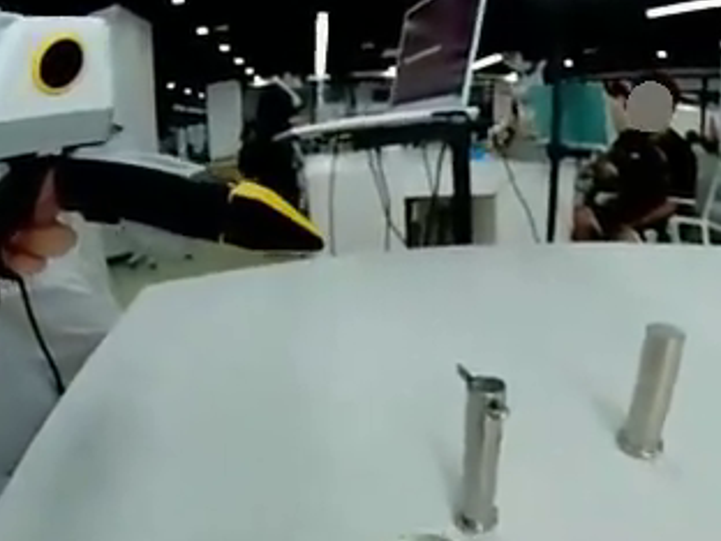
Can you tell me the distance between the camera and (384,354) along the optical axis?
0.33 metres

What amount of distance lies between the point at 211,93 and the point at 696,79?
5523mm

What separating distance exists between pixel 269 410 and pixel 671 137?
2267 mm

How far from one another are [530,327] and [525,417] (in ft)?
0.43

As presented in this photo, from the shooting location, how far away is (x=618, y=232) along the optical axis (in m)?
2.05

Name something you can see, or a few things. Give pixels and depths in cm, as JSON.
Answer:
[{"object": "monitor", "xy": [447, 42], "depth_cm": 72.0}]

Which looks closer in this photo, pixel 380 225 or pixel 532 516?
pixel 532 516

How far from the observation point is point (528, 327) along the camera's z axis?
36.0 cm

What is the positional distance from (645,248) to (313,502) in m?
0.63

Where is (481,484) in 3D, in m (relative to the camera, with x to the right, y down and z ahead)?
(0.044, 0.076, 0.160)

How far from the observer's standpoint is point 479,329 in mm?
358

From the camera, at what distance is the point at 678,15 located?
426.3 centimetres

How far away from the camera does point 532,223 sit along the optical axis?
2100mm

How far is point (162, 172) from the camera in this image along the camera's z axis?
0.21m

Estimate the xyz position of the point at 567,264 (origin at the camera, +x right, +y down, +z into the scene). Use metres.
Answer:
(0.235, -0.015, 0.530)

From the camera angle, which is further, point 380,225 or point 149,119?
point 149,119

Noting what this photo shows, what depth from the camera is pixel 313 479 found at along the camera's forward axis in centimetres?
20.5

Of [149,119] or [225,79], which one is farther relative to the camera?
[225,79]
